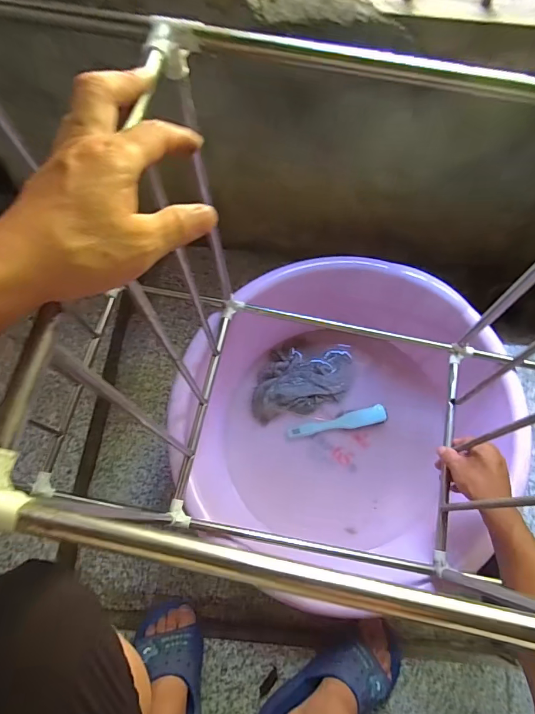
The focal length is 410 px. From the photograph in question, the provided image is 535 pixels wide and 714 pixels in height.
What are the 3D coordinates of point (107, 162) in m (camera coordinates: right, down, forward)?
(-0.084, -0.102, 0.229)

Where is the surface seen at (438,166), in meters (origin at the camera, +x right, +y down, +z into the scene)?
(0.316, -0.346, 0.760)

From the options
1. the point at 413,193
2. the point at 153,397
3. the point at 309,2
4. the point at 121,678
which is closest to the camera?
the point at 121,678

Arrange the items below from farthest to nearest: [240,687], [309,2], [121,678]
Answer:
[240,687] > [309,2] > [121,678]

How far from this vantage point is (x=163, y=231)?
24.8 centimetres

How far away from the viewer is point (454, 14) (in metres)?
0.526

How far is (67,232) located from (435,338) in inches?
27.28

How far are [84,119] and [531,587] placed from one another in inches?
21.22

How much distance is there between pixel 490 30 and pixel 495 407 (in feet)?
1.719

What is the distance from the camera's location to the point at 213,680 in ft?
2.011

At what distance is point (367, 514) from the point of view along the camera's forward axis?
78.5 centimetres

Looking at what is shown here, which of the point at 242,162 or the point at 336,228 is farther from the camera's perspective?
the point at 336,228

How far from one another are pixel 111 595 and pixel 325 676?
415 millimetres

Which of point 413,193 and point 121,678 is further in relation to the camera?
point 413,193

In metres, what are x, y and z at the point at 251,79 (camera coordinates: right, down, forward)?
(-0.022, -0.427, 0.669)

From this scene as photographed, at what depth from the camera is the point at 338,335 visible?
35.45 inches

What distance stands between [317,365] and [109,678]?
0.643 m

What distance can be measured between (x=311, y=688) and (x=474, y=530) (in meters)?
0.331

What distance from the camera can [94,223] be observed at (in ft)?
0.716

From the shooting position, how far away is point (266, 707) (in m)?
0.575

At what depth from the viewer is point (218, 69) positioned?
2.136 ft

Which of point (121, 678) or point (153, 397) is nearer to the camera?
point (121, 678)

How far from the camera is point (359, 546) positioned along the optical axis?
2.533 ft
